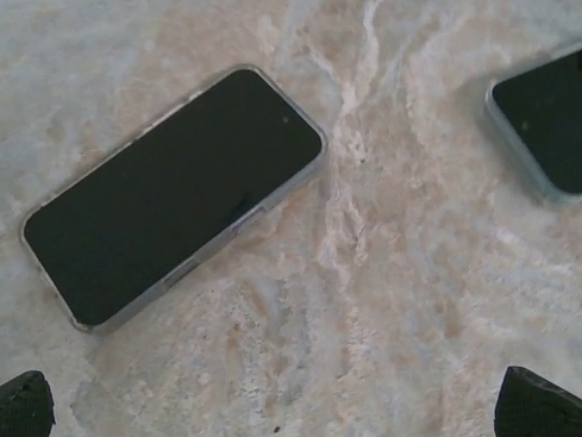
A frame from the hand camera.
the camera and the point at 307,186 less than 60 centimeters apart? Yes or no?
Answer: yes
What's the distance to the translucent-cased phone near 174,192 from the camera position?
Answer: 22.8 centimeters
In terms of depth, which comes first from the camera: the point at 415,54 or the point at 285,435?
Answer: the point at 285,435
